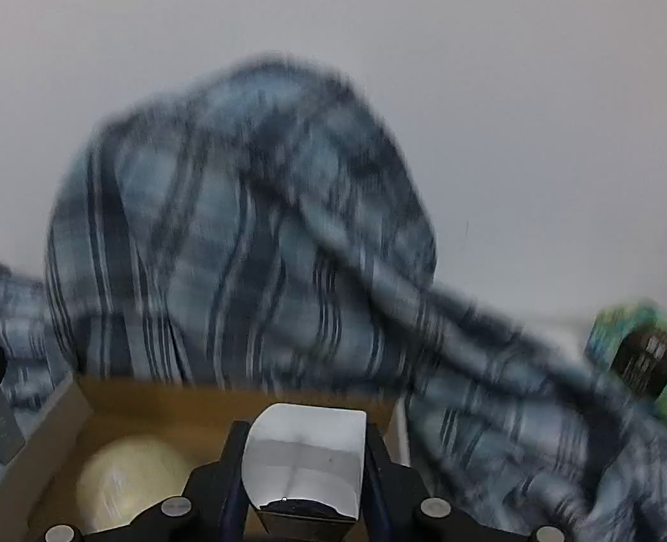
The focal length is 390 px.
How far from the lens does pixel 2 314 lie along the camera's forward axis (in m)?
0.264

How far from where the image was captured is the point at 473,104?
29.9 centimetres

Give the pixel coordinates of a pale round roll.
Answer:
(129, 484)

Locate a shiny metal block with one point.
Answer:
(305, 475)

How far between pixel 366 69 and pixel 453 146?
0.320 feet

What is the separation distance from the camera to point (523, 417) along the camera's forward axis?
199 millimetres

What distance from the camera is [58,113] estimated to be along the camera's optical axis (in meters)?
0.316

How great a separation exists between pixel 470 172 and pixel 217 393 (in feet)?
0.892

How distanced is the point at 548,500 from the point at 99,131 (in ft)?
1.063

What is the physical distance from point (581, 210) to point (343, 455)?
35.4 centimetres

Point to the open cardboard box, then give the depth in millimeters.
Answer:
(174, 402), 237 millimeters

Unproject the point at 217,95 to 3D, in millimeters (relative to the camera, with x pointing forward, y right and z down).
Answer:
(194, -61, -99)

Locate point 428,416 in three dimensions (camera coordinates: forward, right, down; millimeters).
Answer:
(225, 60, 88)

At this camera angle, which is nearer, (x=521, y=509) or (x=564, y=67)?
(x=521, y=509)

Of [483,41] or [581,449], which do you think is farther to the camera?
[483,41]

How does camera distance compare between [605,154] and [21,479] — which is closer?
[21,479]

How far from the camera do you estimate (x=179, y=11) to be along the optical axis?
276 mm

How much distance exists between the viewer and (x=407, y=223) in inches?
10.12

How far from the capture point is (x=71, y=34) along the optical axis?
27.9cm

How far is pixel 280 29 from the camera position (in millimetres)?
284
